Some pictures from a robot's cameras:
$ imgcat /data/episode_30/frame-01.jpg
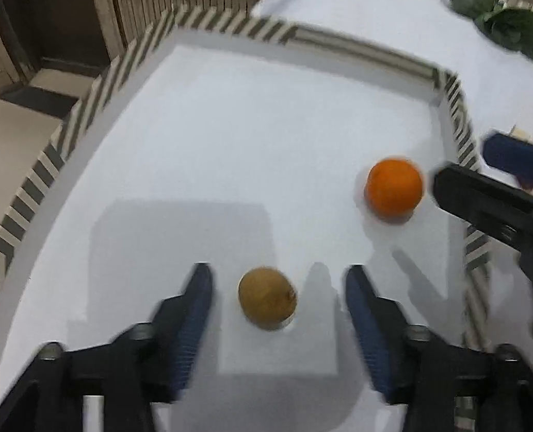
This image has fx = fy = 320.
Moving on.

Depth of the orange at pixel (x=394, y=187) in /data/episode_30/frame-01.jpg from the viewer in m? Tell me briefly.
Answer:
That's 0.149 m.
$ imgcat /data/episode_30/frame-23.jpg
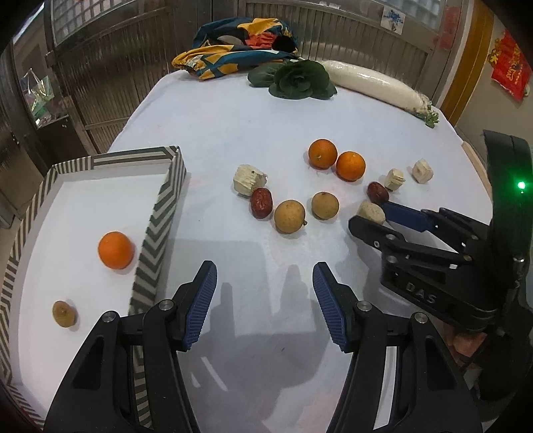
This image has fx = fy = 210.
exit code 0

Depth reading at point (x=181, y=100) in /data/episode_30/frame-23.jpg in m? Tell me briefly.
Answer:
Maybe 0.311 m.
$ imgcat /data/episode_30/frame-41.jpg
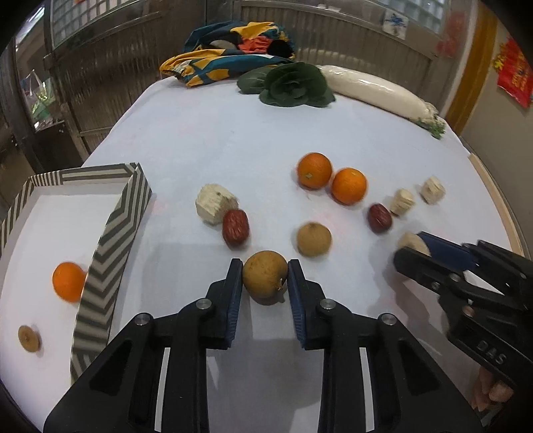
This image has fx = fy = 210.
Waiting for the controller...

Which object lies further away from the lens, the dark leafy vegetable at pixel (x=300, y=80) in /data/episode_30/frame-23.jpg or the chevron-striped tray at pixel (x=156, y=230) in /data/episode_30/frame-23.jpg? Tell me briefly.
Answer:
My answer is the dark leafy vegetable.
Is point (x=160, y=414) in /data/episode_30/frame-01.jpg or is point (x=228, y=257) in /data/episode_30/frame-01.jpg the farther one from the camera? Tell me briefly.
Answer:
Point (x=228, y=257) in /data/episode_30/frame-01.jpg is deeper.
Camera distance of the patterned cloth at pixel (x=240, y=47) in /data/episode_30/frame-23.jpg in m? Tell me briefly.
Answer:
0.346 m, roughly.
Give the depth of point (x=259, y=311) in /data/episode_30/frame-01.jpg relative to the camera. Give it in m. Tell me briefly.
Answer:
0.126 m or so.
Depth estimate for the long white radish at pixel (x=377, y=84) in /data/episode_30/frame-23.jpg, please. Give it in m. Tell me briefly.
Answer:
Somewhere near 0.343 m.
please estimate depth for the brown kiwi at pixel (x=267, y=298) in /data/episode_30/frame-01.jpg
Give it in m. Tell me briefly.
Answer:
Looks like 0.126 m.
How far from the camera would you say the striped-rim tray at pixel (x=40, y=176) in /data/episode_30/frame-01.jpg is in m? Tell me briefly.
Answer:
It's 0.134 m away.
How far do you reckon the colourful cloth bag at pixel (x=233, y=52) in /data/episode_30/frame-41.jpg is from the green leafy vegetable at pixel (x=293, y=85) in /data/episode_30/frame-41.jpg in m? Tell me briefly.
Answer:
Approximately 0.172 m.
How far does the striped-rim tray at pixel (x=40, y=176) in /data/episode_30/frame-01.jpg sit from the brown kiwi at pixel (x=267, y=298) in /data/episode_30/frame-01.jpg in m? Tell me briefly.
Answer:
It's about 0.129 m.
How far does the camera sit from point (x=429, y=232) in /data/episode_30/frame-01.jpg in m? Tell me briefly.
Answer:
I'd say 0.166 m.
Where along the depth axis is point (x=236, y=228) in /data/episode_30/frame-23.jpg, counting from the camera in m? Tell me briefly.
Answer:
Somewhere near 0.175 m.
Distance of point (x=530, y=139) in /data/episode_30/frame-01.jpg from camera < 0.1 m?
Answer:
nope
